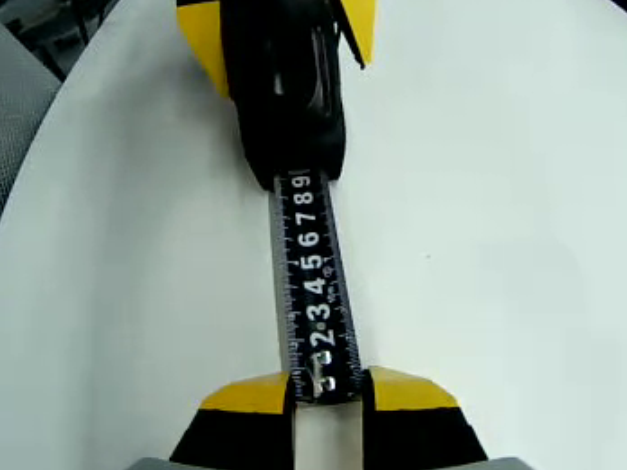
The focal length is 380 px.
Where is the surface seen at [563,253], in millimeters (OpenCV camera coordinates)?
(111, 11, 145)

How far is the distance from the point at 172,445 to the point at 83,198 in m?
0.138

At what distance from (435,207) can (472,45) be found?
0.148m

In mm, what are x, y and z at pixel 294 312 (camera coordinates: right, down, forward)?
(-7, 27, 132)

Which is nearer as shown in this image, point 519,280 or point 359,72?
point 519,280

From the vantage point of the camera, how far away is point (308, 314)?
132 millimetres

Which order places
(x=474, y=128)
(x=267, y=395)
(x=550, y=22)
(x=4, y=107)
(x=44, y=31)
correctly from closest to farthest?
(x=267, y=395) < (x=474, y=128) < (x=4, y=107) < (x=550, y=22) < (x=44, y=31)

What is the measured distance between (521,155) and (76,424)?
9.56 inches

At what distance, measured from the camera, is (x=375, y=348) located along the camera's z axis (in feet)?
0.442

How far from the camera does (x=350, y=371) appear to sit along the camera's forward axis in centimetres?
12.0

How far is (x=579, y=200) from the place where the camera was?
0.157 metres

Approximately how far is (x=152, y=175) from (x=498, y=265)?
0.564ft

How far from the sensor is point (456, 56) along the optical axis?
0.724 ft

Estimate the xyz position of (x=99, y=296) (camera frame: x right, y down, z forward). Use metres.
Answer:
(-0.096, 0.030, 0.153)

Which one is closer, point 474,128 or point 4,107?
point 474,128

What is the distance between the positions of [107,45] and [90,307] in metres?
0.256

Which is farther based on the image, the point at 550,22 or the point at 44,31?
the point at 44,31

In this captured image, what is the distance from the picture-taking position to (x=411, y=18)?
0.250 metres

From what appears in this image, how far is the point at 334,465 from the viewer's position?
0.114 metres

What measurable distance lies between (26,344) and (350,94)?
21.9 centimetres

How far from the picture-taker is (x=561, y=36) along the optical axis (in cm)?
23.4

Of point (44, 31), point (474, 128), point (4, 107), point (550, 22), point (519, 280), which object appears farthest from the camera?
point (44, 31)

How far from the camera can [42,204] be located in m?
0.184
